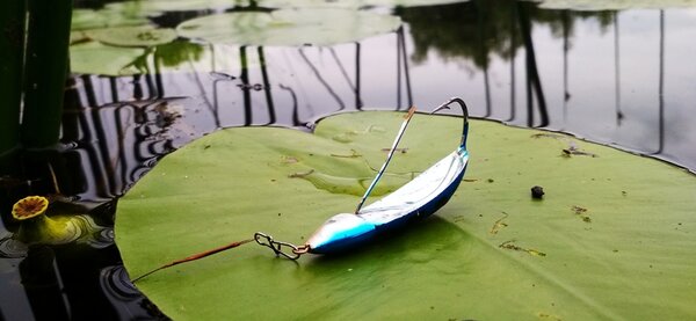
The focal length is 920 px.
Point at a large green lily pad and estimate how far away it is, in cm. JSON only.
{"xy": [290, 27], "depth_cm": 91.3}
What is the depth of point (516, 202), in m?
0.424
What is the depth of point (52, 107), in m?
0.541
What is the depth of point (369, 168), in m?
0.473
